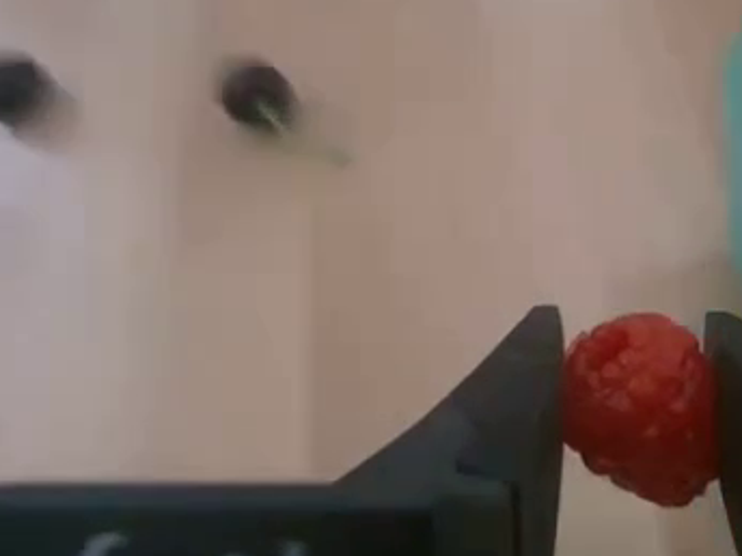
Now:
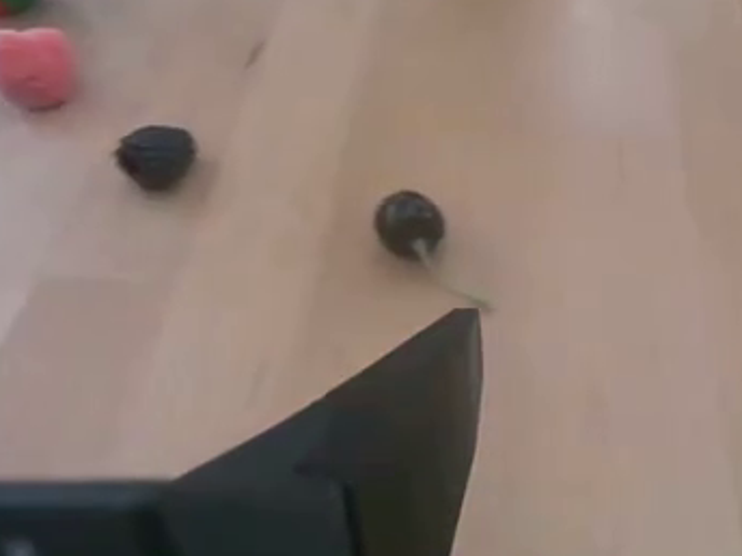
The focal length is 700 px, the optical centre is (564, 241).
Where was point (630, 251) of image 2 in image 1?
[478, 72]
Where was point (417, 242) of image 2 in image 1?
[261, 106]
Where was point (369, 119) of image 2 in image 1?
[212, 9]
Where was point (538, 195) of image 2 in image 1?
[383, 41]
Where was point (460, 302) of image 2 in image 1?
[315, 156]
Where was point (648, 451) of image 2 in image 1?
[506, 248]
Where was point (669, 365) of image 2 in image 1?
[523, 168]
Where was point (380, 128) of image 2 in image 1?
[223, 14]
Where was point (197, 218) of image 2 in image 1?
[59, 137]
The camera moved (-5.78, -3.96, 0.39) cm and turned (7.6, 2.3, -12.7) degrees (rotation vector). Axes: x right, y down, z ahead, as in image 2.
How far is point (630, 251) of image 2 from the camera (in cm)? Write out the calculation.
Match in image 1: (478, 72)
Lens distortion: small
With the camera's turn undone = (478, 72) rotated by (-7.6, -2.3, 12.7) degrees = (480, 149)
Shift in x = 480 - 630 = -150 px
Pixels from centre = 480 - 564 = -84 px
Depth = (focal length * move right - pixels from centre * move ahead) / shift = (700 * (-5.78) - (-84) * 0.39) / (-150) = (-4046 - (-32.76)) / (-150) = -4013.24 / (-150) = 26.8 cm
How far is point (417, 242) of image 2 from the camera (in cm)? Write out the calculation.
Match in image 1: (261, 106)
Lens distortion: small
With the camera's turn undone = (261, 106) rotated by (-7.6, -2.3, 12.7) degrees = (262, 133)
Shift in x = 262 - 417 = -155 px
Pixels from centre = 262 - 564 = -302 px
Depth = (focal length * move right - pixels from centre * move ahead) / shift = (700 * (-5.78) - (-302) * 0.39) / (-155) = (-4046 - (-117.78)) / (-155) = -3928.22 / (-155) = 25.3 cm
